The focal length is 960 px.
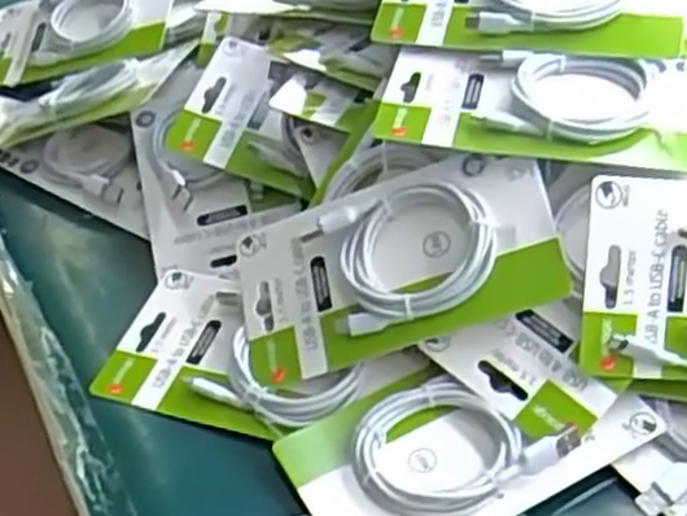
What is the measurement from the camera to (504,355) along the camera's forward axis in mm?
499

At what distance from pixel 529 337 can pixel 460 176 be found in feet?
0.310

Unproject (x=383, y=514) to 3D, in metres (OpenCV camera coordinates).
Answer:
(0.019, 0.124, 0.457)

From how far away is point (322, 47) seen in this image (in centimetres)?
66.4

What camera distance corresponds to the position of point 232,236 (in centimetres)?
62.7

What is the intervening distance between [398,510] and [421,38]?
280 millimetres

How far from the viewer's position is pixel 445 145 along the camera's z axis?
1.732ft

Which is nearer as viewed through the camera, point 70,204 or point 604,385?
point 604,385

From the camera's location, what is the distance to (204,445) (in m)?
0.509

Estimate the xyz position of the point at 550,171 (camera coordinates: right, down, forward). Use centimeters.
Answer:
(11.0, -4.6, 51.2)

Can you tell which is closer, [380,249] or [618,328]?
[618,328]

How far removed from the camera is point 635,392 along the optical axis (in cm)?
49.1

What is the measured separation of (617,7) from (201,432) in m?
0.331

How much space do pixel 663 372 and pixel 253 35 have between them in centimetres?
38.4

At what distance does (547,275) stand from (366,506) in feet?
0.482

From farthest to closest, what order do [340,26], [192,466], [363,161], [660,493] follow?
1. [340,26]
2. [363,161]
3. [192,466]
4. [660,493]

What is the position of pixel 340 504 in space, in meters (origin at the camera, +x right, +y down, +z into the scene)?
(-0.002, 0.121, 0.464)

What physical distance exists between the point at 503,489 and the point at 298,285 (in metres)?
0.163

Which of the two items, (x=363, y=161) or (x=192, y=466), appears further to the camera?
(x=363, y=161)

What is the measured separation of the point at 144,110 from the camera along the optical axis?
69.4cm

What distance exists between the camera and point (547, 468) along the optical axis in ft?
1.518

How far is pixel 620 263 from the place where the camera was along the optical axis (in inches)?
18.77

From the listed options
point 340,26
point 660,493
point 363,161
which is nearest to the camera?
point 660,493
